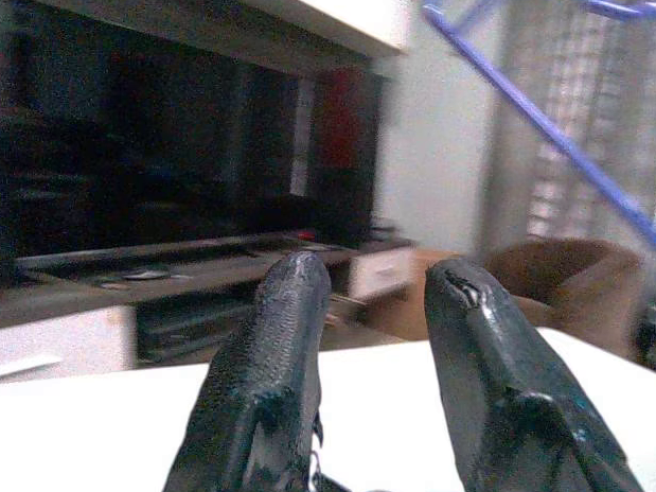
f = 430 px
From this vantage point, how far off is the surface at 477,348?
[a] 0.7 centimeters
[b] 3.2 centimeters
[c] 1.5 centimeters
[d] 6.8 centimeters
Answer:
d
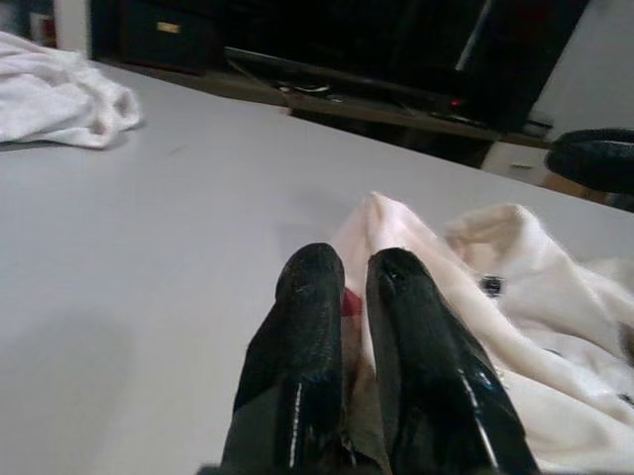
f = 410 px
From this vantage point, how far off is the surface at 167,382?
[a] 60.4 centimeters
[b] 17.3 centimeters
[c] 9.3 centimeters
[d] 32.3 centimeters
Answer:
b
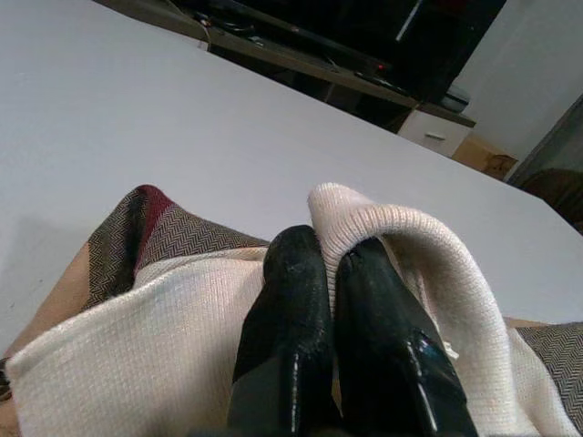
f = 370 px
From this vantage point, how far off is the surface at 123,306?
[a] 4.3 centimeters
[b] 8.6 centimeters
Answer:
b
